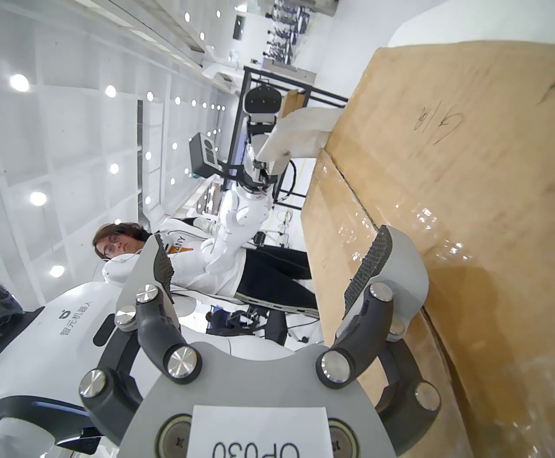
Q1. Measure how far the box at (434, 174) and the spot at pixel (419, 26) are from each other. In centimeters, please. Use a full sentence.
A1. The box at (434, 174) and the spot at pixel (419, 26) sit about 47.1 centimetres from each other.

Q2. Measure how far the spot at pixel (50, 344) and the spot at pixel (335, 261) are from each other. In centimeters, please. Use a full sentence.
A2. The spot at pixel (50, 344) and the spot at pixel (335, 261) sit about 48.8 centimetres from each other.

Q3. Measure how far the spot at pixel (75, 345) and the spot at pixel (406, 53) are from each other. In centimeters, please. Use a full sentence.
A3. The spot at pixel (75, 345) and the spot at pixel (406, 53) sit about 60.3 centimetres from each other.

